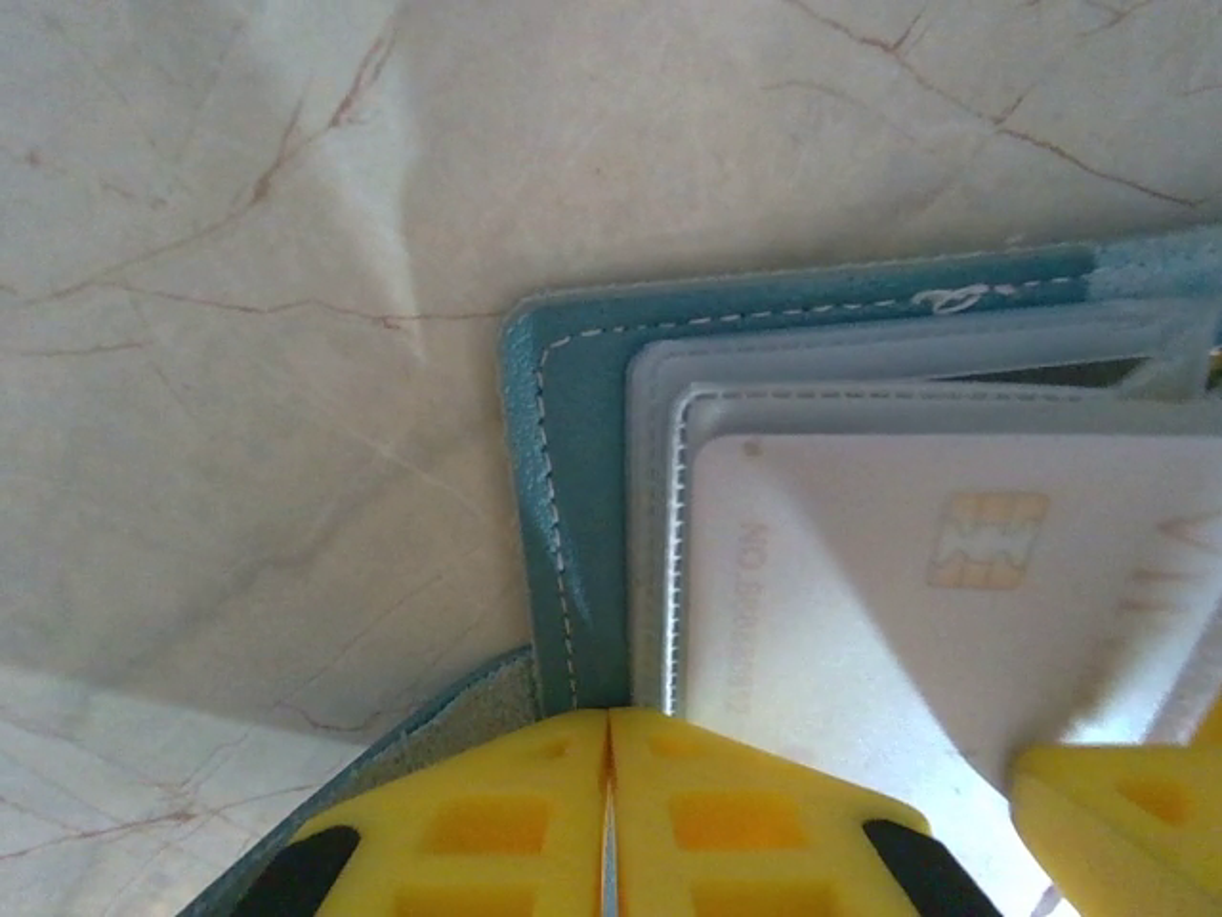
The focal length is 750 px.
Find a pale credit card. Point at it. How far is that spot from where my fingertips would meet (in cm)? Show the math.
Where the fingertips would meet: pixel (606, 744), depth ~ 9.3 cm
Pale credit card: pixel (919, 606), depth ~ 7.5 cm
Forward = object depth - fingertip depth = 7.5 - 9.3 = -1.8 cm
Right of the fingertips ~ 3.1 cm
Down from the fingertips ~ -2.0 cm
Total distance = sqrt(forward**2 + right**2 + down**2) = sqrt((-1.8)**2 + 3.1**2 + (-2.0)**2) = 4.1 cm
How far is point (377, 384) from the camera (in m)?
0.07
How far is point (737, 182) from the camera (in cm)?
6.9
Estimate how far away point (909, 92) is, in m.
0.07
